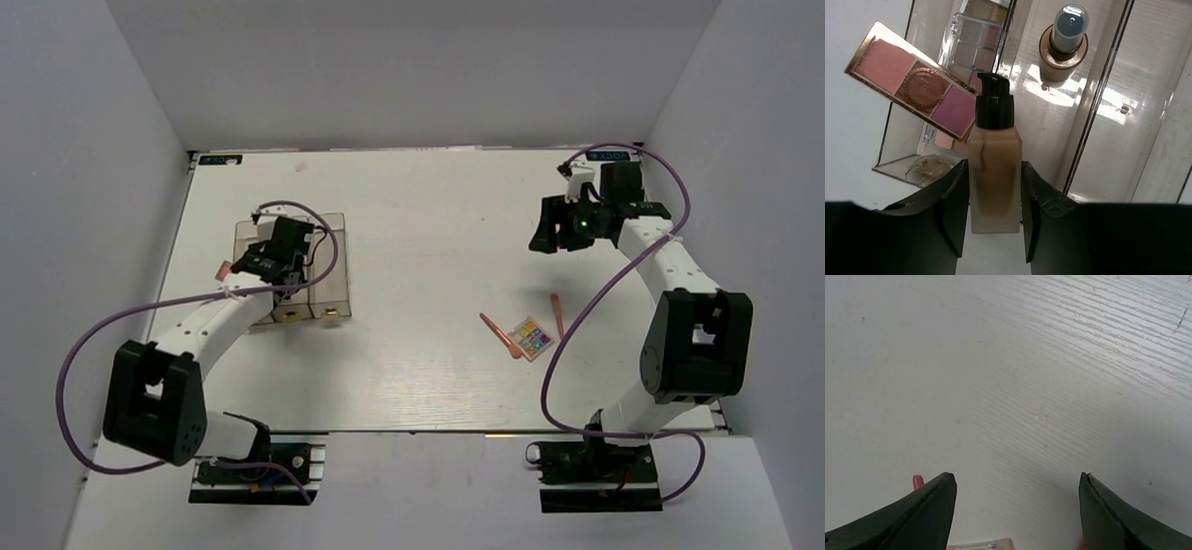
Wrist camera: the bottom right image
Operator: Camera-wise, the surface at (1160, 377) or the surface at (959, 547), which is closer?
[1] the surface at (959, 547)
[2] the surface at (1160, 377)
Robot: [2]
Operator: Camera-wise, the surface at (1139, 483) or the surface at (858, 473), which is closer?
[1] the surface at (858, 473)
[2] the surface at (1139, 483)
Robot: [2]
Operator: Camera-wise, the surface at (1056, 519) or the surface at (1105, 518), which is closer?
[1] the surface at (1105, 518)
[2] the surface at (1056, 519)
Robot: [1]
Operator: Quick one: depth of the surface at (827, 475)?
[1] 16.1cm
[2] 35.0cm
Robot: [2]
